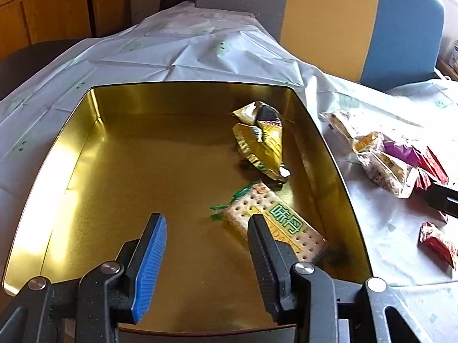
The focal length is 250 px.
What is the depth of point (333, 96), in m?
0.391
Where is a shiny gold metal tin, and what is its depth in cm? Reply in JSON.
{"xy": [138, 150], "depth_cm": 29.2}
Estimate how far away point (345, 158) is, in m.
0.295
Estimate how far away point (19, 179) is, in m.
0.255
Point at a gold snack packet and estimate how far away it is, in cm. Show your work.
Location: (258, 135)
Endpoints: (238, 146), (282, 139)
Apparent size = √((282 - 238)² + (146 - 139)²) = 45 px
Physical size ≈ 4.7 cm
Distance from the camera = focal length · physical size / apparent size = 250 · 4.7 / 45 = 26.1 cm
